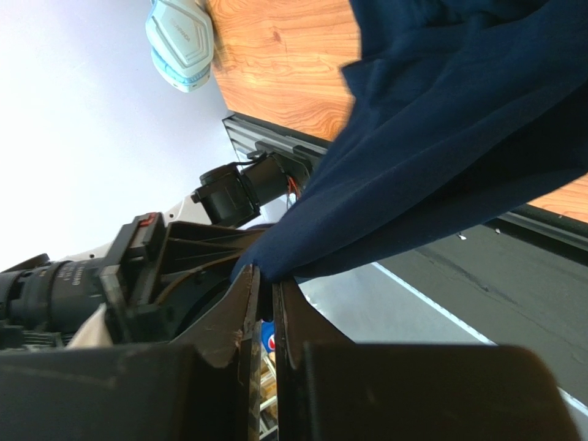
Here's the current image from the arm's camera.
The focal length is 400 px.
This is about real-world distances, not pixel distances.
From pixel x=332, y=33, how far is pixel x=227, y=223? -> 29.5 cm.
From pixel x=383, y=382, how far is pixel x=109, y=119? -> 83.9 cm.
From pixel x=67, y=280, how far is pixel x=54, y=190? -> 65.0 cm.
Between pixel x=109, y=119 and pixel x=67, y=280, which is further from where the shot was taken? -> Pixel x=109, y=119.
